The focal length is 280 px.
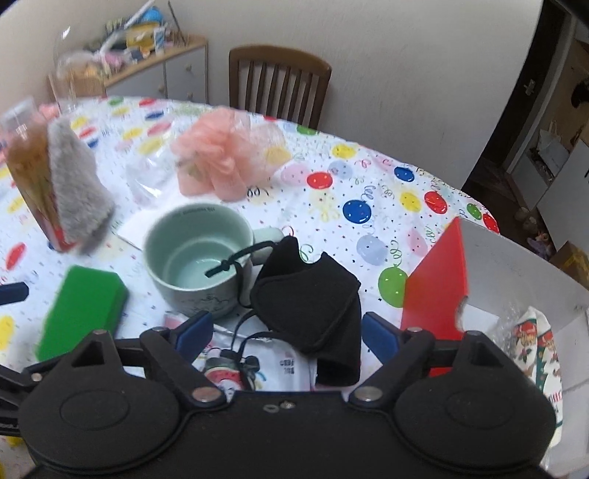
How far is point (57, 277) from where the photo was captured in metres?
0.225

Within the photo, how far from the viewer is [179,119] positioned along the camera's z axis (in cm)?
43.9

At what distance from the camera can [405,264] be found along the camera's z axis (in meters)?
0.295

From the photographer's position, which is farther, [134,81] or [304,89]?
[304,89]

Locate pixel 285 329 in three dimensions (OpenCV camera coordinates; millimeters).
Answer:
(-3, 51, 176)

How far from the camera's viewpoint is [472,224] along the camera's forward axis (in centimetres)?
19.8

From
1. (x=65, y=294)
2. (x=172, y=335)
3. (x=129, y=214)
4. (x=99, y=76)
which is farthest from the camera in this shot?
(x=99, y=76)

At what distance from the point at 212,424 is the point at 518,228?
94.40 inches

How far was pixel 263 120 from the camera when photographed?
18.07 inches

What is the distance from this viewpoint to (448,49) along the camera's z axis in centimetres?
65.1

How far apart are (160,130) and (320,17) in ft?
2.545

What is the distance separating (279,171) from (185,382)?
338mm

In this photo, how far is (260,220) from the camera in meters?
0.310

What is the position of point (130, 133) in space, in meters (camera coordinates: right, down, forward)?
(-0.291, -0.216, 0.406)

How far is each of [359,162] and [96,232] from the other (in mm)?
383

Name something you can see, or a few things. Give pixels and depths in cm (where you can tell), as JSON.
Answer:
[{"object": "red-and-white box", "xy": [434, 280], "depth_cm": 20.9}, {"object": "Christmas-print cloth", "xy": [541, 342]}, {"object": "panda-print packet", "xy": [257, 364], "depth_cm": 18.7}, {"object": "black face mask", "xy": [309, 294], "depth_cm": 19.9}, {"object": "wooden chair", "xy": [279, 85], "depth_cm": 96.0}, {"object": "pale green mug", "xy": [199, 258], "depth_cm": 24.7}]

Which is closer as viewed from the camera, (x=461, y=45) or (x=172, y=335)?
(x=172, y=335)

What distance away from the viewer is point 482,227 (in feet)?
0.650
